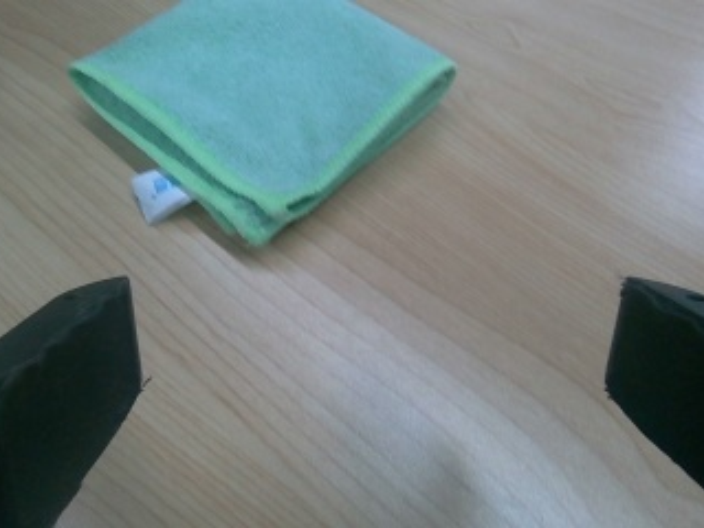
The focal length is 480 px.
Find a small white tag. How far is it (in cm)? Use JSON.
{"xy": [163, 199], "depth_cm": 18.6}
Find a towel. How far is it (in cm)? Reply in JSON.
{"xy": [262, 93], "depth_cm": 19.9}
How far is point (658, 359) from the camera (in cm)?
7.6
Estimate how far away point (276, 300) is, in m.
0.176
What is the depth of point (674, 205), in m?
0.197
